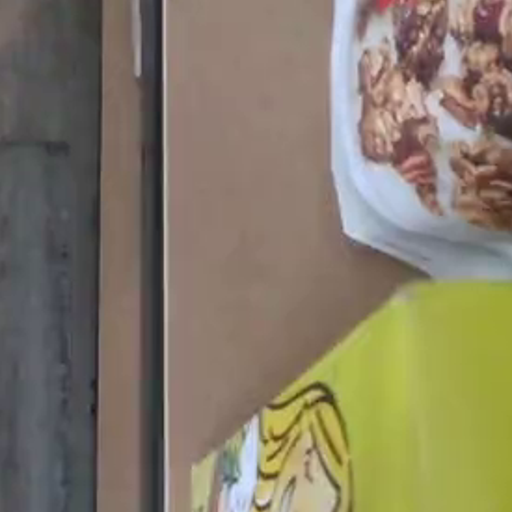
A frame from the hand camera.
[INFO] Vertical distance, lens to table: 28 cm
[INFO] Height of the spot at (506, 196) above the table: 6 cm
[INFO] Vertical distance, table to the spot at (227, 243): 0 cm
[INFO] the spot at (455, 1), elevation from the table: 7 cm
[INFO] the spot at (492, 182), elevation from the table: 6 cm
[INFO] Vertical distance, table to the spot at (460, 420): 15 cm
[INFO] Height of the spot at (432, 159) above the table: 5 cm
